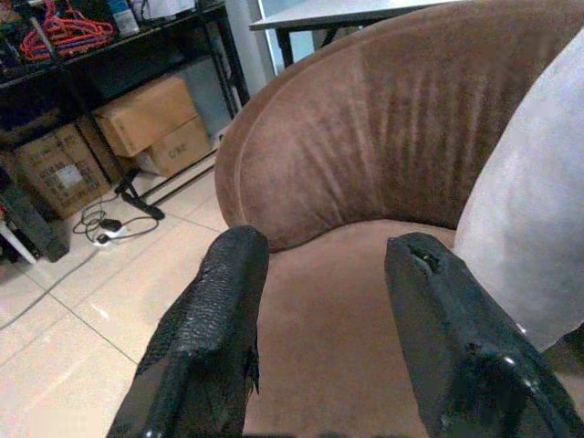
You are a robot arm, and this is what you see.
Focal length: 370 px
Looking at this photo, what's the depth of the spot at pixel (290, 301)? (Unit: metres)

0.610

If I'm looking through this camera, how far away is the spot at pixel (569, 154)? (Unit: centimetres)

30.2

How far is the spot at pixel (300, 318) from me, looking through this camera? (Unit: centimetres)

57.7

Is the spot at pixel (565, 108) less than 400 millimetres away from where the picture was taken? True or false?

True

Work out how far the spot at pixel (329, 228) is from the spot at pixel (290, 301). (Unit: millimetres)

213

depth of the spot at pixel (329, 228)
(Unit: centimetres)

77.0

